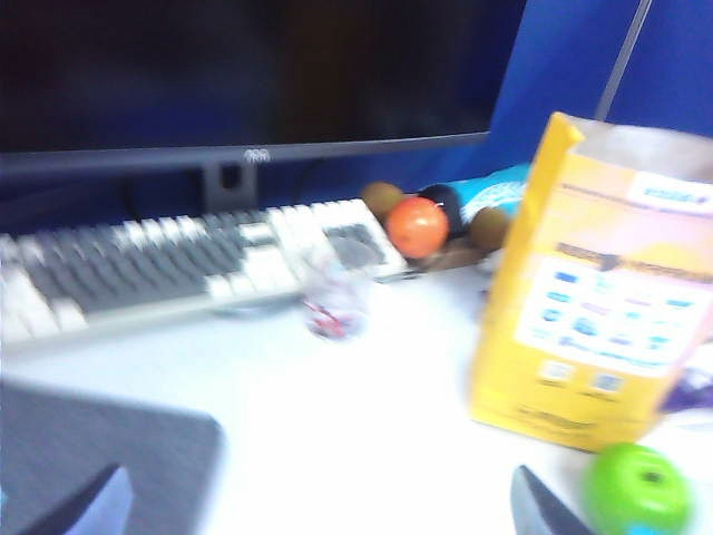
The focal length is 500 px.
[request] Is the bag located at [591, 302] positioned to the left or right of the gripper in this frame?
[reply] right
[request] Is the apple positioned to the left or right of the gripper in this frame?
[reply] right
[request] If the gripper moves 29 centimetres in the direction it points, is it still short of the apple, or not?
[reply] nope
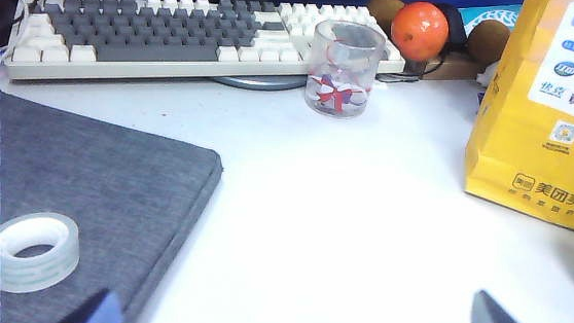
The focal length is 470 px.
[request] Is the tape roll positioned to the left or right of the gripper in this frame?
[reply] left
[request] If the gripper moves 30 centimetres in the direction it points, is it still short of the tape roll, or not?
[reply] nope
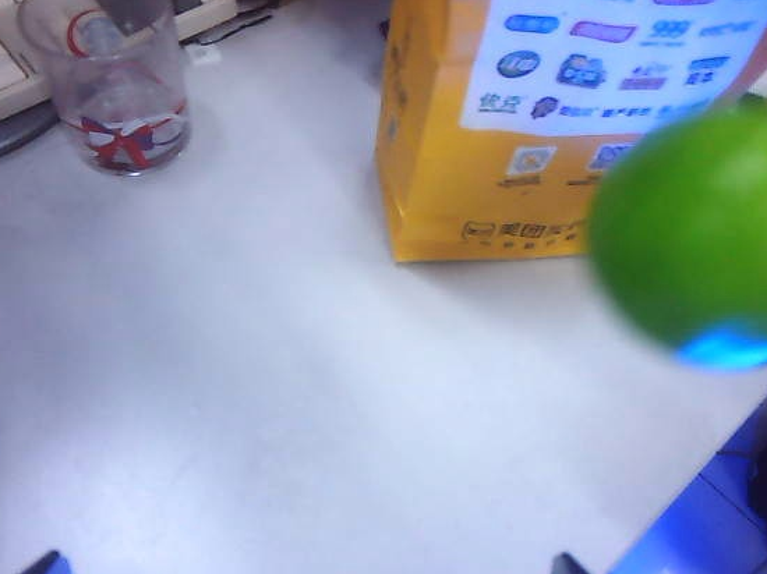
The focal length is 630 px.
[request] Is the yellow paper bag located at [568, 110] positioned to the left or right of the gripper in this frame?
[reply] right
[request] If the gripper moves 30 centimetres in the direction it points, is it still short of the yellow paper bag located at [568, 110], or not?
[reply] nope
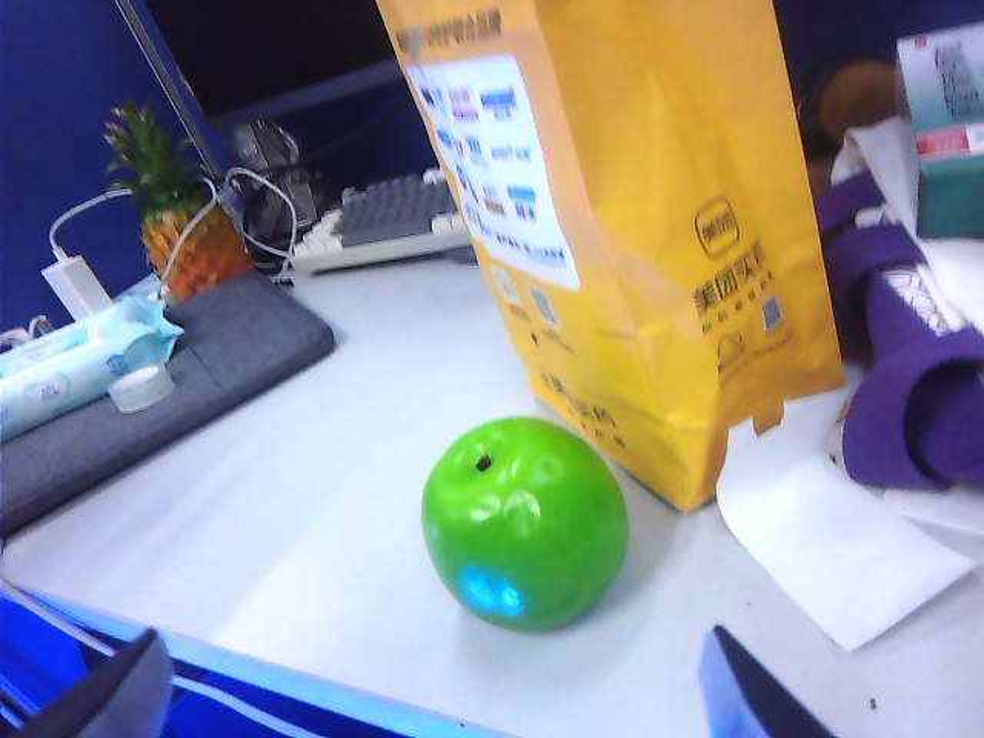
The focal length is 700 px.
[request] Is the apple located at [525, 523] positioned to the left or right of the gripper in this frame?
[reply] right
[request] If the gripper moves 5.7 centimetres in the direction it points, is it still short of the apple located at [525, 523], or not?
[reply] yep
